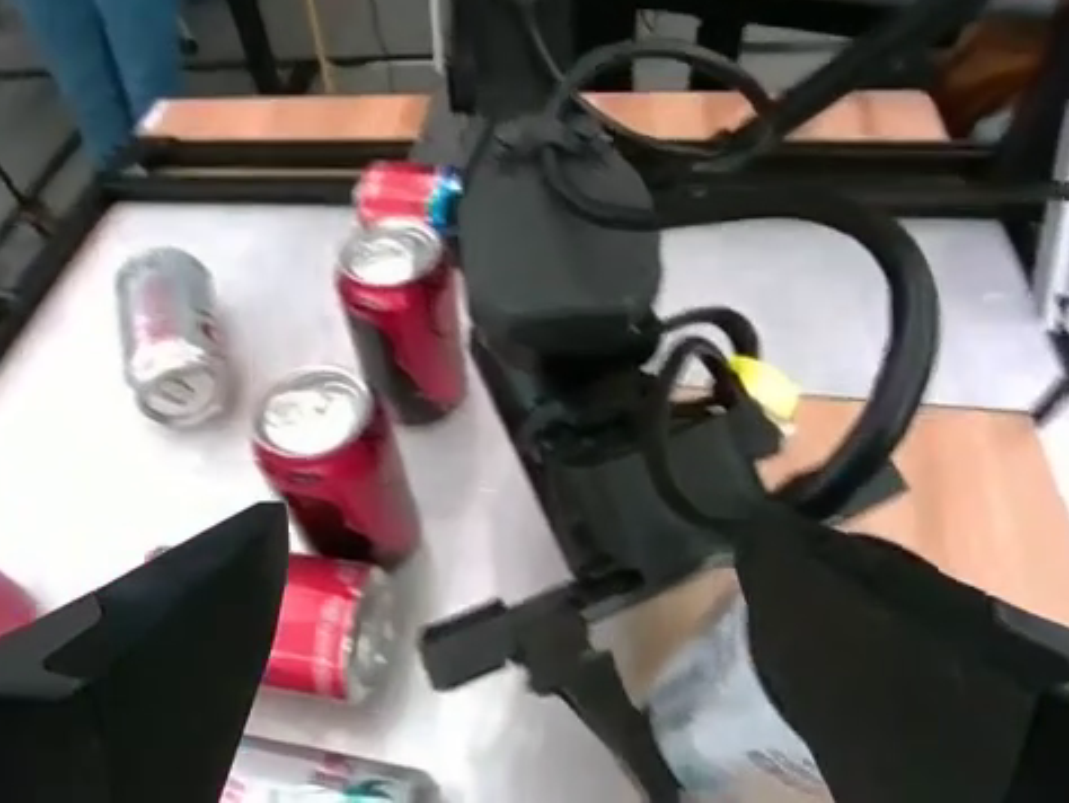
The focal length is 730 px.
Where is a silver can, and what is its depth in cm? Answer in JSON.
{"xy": [174, 362], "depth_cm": 44.9}
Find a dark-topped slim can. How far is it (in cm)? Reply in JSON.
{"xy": [325, 445], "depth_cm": 31.6}
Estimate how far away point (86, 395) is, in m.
0.519
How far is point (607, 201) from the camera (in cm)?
22.3
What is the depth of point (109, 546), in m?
0.441
